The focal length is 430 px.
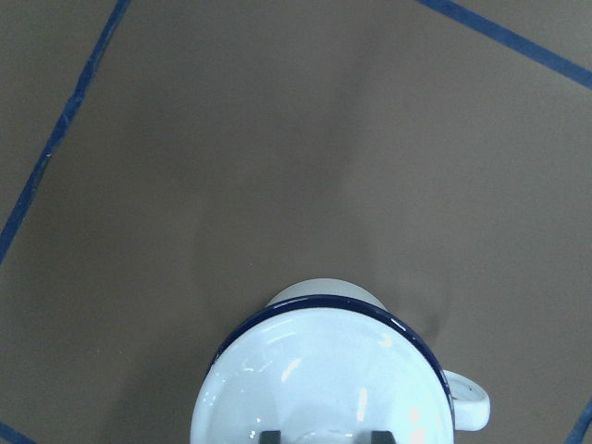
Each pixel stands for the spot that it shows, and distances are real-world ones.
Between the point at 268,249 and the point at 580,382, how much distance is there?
21.5 cm

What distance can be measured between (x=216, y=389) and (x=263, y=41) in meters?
0.218

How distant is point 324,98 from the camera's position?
0.280 metres

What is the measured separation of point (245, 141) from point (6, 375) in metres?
0.233

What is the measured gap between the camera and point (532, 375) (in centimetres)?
27.2

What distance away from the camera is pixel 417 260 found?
277 mm

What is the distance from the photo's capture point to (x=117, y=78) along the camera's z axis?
0.953ft

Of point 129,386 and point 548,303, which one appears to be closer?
point 548,303

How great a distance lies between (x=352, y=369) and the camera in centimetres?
16.0

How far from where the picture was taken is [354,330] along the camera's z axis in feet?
0.541

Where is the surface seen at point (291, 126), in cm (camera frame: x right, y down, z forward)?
(-0.3, -6.4, 28.2)

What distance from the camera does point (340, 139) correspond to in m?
0.280

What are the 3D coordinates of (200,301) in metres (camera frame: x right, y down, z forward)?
(-0.064, 0.051, 0.288)

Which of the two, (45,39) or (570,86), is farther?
(45,39)

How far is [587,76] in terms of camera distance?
0.267 metres

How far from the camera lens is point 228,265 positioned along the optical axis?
0.939ft

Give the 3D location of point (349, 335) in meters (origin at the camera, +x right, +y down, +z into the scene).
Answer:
(0.020, 0.042, 0.164)

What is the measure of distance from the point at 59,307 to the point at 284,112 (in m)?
0.203

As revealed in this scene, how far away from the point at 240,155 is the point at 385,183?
9.6 cm
